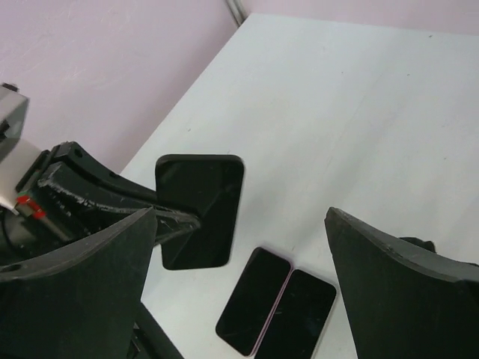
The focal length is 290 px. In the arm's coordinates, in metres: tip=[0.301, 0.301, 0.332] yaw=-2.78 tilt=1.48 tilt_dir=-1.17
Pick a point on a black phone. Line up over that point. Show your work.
Black phone: pixel (200, 185)
Where the gripper would land: (343, 310)
Gap right in the image ≈ -0.061 m
Gap up in the image ≈ 0.063 m
Image right, in the arm's axes = (cos(yaw), sin(yaw)) = (cos(-2.78), sin(-2.78)) = (-0.935, -0.354)
Image up, in the arm's axes = (-sin(yaw), cos(yaw)) = (0.354, -0.935)
Move = gap right × image right + gap up × image up = -0.061 × (-0.935, -0.354) + 0.063 × (0.354, -0.935) = (0.079, -0.037) m
Target = tip + move = (0.301, 0.301) + (0.079, -0.037) = (0.380, 0.264) m
Length of the move = √(0.079² + (-0.037)²) = 0.087 m
Already lined up (within 0.02 m)? 0.087 ≥ 0.02, so no
